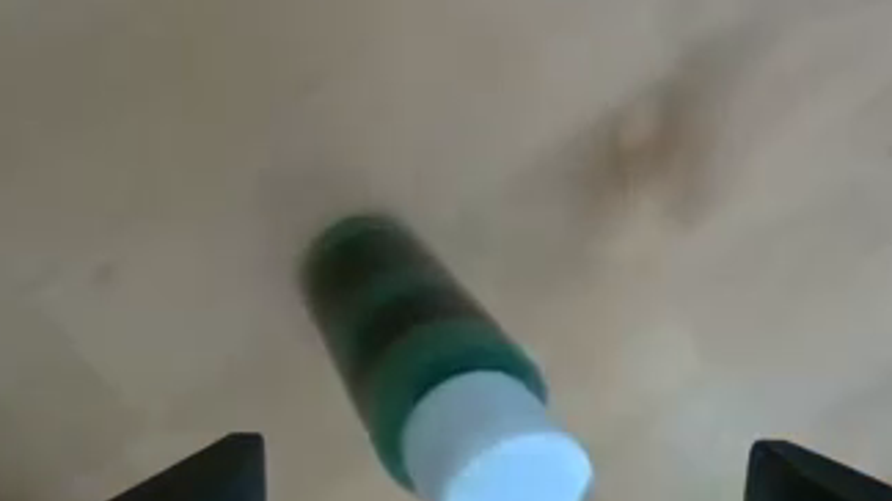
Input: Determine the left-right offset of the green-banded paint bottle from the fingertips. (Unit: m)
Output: left: 0.006m
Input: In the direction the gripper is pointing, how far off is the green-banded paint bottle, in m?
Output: approximately 0.044m
